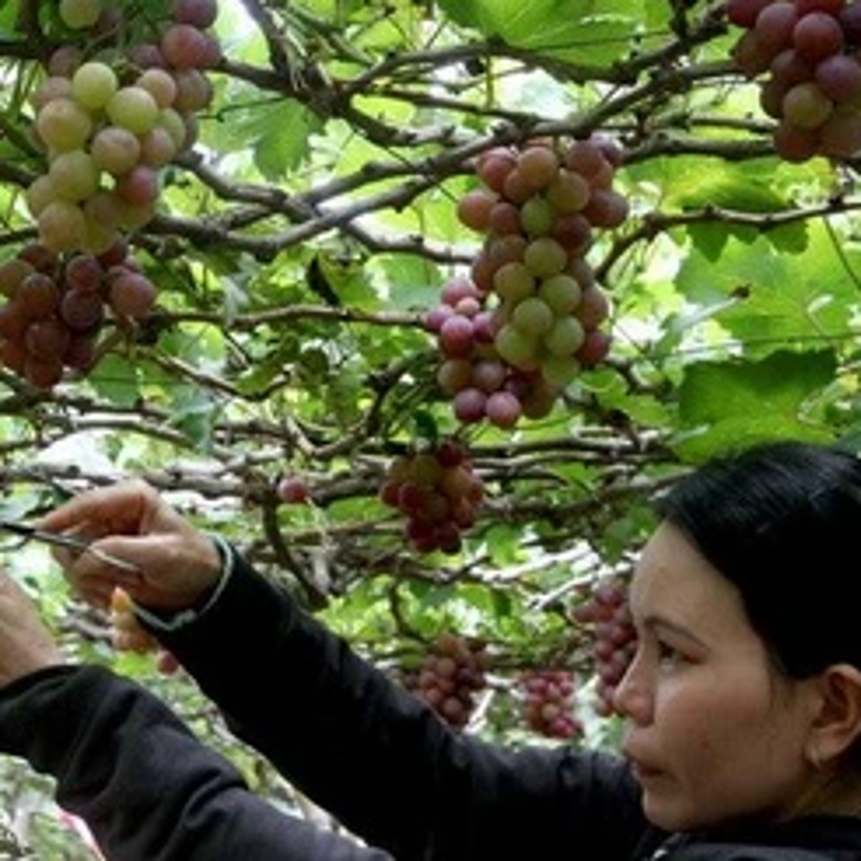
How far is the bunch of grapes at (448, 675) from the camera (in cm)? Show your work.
Edge pixels: (478, 640), (442, 718)
Real size ≈ 16.6 cm
Size in pixels = √((478 - 442)² + (718 - 640)²) = 86 px
Focal length ≈ 2290 px
Depth = focal length × real size / size in pixels = 2290 × 16.6 / 86 = 442.0 cm
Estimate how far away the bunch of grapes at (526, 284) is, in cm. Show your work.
Edge pixels: (545, 139), (504, 428)
Real size ≈ 27.9 cm
Size in pixels = √((545 - 504)² + (428 - 139)²) = 292 px
Depth = focal length × real size / size in pixels = 2290 × 27.9 / 292 = 218.8 cm
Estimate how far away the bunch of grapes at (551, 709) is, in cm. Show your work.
Edge pixels: (552, 669), (552, 739)
Real size ≈ 15.1 cm
Size in pixels = 739 - 669 = 70 px
Depth = focal length × real size / size in pixels = 2290 × 15.1 / 70 = 494.0 cm
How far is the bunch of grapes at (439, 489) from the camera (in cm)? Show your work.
Edge pixels: (444, 440), (444, 553)
Real size ≈ 14.1 cm
Size in pixels = 553 - 440 = 113 px
Depth = focal length × real size / size in pixels = 2290 × 14.1 / 113 = 285.7 cm
